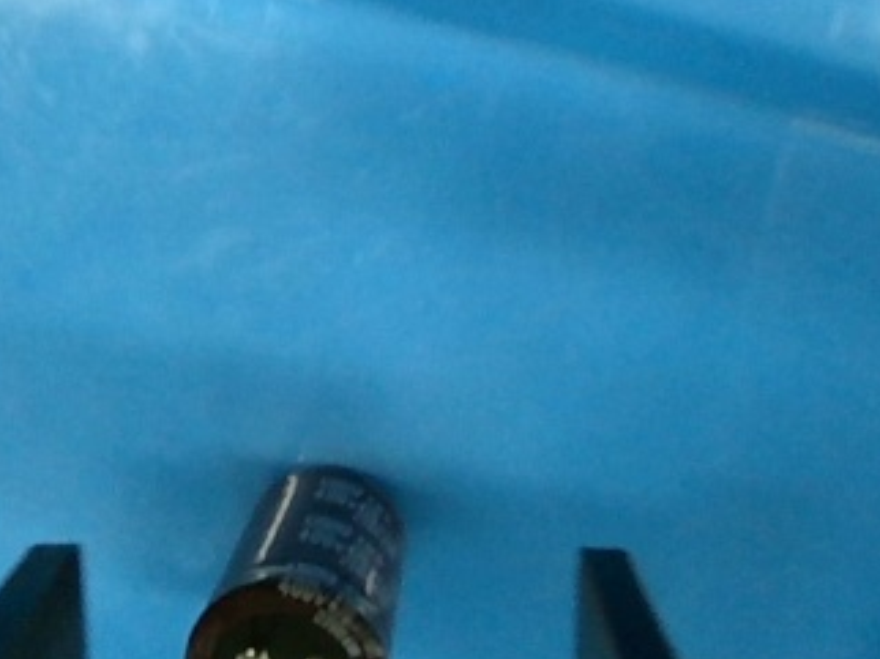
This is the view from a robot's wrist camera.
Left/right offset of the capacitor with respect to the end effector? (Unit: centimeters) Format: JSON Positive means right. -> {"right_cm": -0.5}
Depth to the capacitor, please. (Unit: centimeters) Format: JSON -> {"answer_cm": 15.3}
